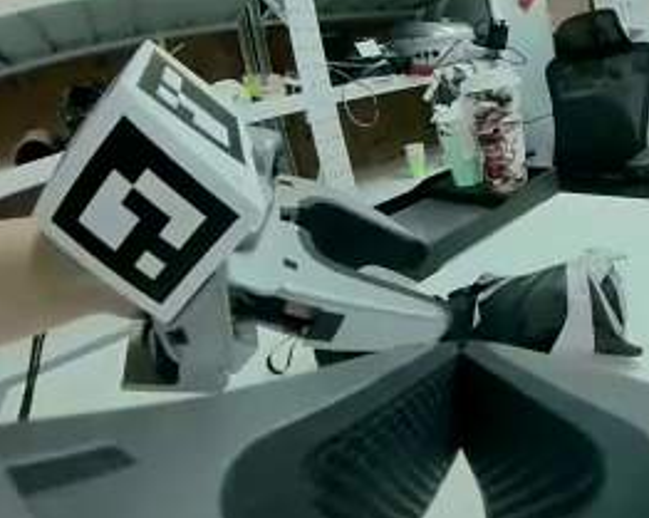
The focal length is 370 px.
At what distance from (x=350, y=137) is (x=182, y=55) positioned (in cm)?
89.7

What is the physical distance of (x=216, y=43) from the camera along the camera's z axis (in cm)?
152.5

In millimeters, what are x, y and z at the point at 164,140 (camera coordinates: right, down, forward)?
(-54, -36, 124)

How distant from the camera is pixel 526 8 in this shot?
1436 millimetres

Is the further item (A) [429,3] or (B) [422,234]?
(A) [429,3]

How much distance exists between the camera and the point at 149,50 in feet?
0.494

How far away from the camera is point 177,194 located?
0.436ft

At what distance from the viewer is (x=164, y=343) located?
0.176 meters

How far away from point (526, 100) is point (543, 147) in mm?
292

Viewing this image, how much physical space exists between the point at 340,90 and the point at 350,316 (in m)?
1.152

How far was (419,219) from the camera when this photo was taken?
1.914ft

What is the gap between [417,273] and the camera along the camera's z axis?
0.412 m

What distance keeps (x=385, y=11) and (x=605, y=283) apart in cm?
203.8

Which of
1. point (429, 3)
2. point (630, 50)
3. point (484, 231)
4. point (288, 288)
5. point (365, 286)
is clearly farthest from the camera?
point (429, 3)

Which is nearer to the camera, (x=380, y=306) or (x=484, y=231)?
(x=380, y=306)

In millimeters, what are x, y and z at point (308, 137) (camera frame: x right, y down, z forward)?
(-98, -579, 1816)

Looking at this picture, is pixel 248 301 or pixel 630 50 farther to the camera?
pixel 630 50

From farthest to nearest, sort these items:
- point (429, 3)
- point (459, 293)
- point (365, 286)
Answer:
point (429, 3)
point (459, 293)
point (365, 286)

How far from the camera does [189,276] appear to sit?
0.486ft

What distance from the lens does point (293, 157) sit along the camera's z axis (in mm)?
1797

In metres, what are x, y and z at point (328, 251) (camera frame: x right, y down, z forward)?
(0.002, -0.005, 0.255)

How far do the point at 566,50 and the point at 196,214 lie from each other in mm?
1624

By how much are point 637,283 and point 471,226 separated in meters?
0.207
